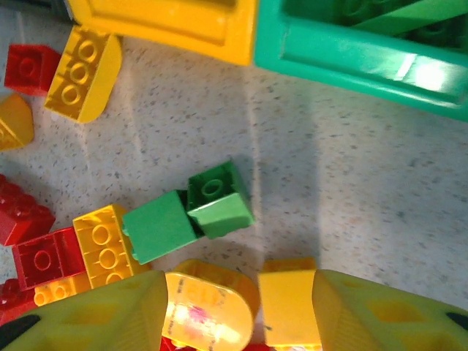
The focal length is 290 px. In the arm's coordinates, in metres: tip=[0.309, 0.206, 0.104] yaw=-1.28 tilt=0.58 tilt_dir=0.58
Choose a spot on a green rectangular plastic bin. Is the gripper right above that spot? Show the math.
Green rectangular plastic bin: pixel (417, 69)
Going straight down, the gripper lands at: (265, 245)
Offset right in the image ≈ 0.077 m
Offset up in the image ≈ 0.090 m
Image right, in the arm's axes = (cos(yaw), sin(yaw)) = (cos(-1.28), sin(-1.28)) = (0.287, -0.958)
Image up, in the arm's axes = (-sin(yaw), cos(yaw)) = (0.958, 0.287)
Move = offset right × image right + offset up × image up = 0.077 × (0.287, -0.958) + 0.090 × (0.958, 0.287) = (0.108, -0.048) m
New position = tip + move = (0.309, 0.206) + (0.108, -0.048) = (0.417, 0.158) m
Length of the move = √(0.108² + (-0.048)²) = 0.118 m
Lined up (within 0.02 m)? 0.118 ≥ 0.02, so no
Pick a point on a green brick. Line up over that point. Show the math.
Green brick: pixel (218, 205)
Going straight down, the gripper lands at: (265, 245)
Offset right in the image ≈ -0.023 m
Offset up in the image ≈ 0.027 m
Image right, in the arm's axes = (cos(yaw), sin(yaw)) = (cos(-1.28), sin(-1.28)) = (0.287, -0.958)
Image up, in the arm's axes = (-sin(yaw), cos(yaw)) = (0.958, 0.287)
Move = offset right × image right + offset up × image up = -0.023 × (0.287, -0.958) + 0.027 × (0.958, 0.287) = (0.019, 0.030) m
New position = tip + move = (0.309, 0.206) + (0.019, 0.030) = (0.328, 0.236) m
Length of the move = √(0.019² + 0.030²) = 0.036 m
Lined up to begin with (within 0.02 m)? 0.036 ≥ 0.02, so no
